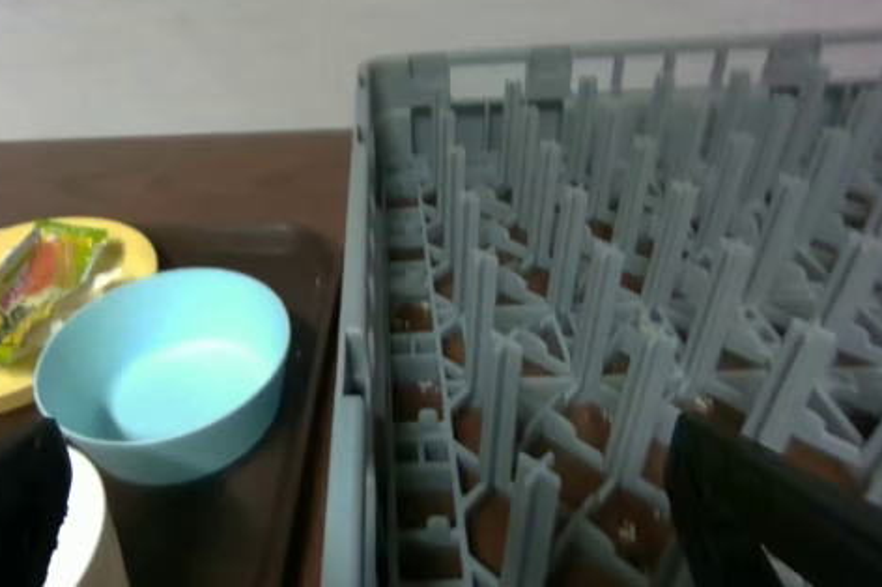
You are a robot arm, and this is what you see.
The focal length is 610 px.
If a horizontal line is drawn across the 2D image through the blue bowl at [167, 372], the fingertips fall below it.
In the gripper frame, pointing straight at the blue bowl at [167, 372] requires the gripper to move down.
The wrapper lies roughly 32 centimeters from the fingertips.
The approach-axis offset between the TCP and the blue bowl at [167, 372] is 20 centimeters.
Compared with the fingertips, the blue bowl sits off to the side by 10 centimeters left.
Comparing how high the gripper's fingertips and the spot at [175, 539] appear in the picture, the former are higher.
